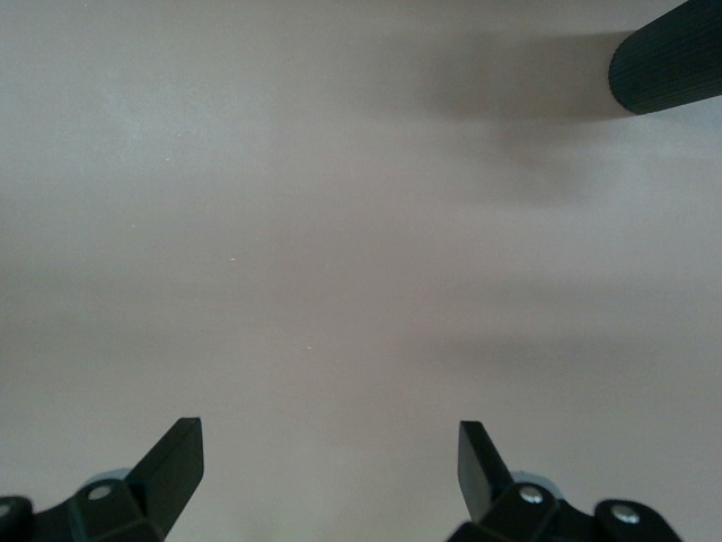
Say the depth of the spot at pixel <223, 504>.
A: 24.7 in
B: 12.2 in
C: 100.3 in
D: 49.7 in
A
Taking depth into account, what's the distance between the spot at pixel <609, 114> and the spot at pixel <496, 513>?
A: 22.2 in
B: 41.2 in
A
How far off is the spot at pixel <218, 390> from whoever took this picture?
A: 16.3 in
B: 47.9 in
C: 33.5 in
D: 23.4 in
D
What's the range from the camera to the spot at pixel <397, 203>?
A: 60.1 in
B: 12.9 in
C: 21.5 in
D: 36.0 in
C
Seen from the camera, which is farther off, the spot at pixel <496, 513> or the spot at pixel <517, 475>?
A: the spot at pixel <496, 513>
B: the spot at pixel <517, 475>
B
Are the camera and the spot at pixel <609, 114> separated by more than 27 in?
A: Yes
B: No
B
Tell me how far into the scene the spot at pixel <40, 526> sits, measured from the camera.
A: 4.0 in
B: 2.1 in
A
